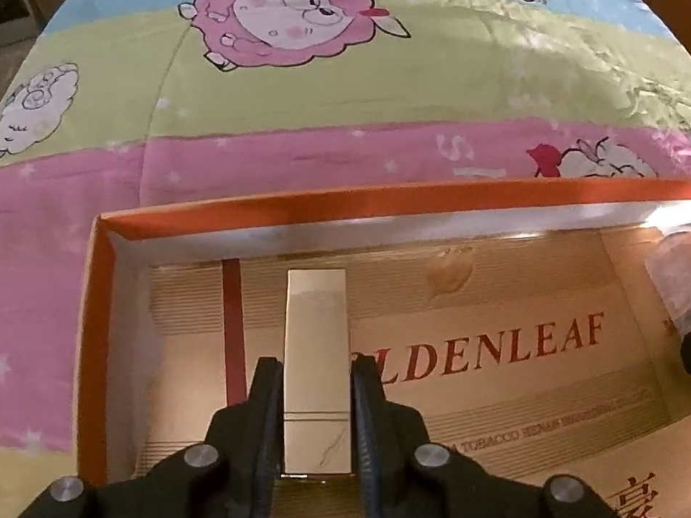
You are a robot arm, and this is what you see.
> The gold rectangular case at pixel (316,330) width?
Roughly 1.7 centimeters.
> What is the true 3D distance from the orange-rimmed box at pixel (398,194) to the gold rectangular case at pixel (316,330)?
~4.7 centimeters
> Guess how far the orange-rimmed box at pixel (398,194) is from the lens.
Its depth is about 13.0 centimeters.
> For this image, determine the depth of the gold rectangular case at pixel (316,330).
I'd estimate 11.9 centimeters.
